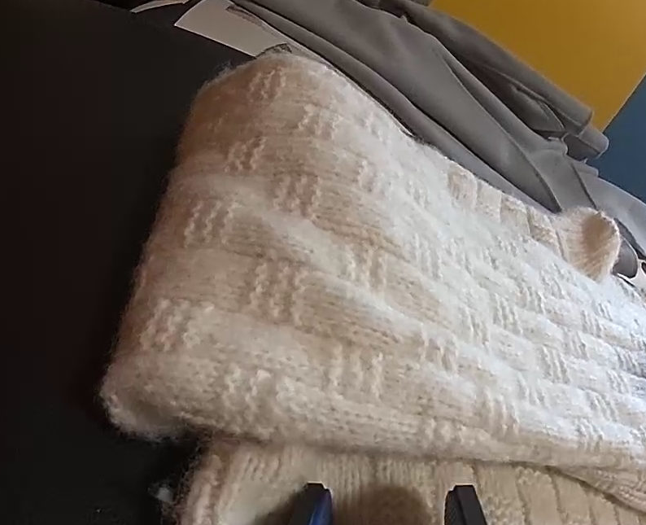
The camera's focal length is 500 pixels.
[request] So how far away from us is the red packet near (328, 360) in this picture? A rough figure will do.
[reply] There isn't a red packet in this view.
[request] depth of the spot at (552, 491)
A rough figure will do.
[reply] The spot at (552, 491) sits 14 cm from the camera.
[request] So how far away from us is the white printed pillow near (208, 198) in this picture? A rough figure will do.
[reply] This image doesn't seem to have a white printed pillow in it.
